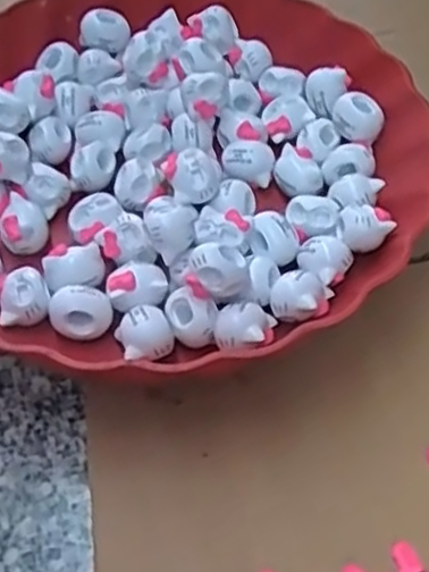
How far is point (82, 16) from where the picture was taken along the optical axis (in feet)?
1.417

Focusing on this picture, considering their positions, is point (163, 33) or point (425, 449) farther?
point (163, 33)

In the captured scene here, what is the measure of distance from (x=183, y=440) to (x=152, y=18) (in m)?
0.237

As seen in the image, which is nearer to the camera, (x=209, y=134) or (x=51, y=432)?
(x=51, y=432)

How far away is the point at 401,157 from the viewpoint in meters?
0.374

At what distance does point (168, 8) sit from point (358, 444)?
259 mm

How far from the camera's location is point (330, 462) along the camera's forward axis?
1.017 ft

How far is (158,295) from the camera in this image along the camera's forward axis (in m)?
0.342

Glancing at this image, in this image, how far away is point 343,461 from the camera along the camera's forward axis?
0.310m

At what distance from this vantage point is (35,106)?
0.394 m

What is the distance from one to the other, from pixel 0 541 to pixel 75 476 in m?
0.035

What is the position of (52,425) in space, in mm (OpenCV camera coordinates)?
(-65, 56, 328)

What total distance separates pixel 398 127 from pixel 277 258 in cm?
9.2

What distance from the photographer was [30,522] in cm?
30.5

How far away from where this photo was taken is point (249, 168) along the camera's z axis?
390 millimetres

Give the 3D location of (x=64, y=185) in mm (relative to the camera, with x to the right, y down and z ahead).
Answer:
(-72, -48, 384)

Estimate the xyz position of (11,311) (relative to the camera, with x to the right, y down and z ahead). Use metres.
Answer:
(-0.084, 0.010, 0.336)

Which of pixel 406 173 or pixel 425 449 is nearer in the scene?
pixel 425 449

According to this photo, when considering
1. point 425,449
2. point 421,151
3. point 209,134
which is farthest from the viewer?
point 209,134

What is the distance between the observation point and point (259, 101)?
424 mm

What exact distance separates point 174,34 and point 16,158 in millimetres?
122

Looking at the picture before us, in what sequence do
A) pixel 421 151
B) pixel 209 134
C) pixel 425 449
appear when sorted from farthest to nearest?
pixel 209 134 > pixel 421 151 > pixel 425 449

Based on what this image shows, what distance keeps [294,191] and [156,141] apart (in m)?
0.073
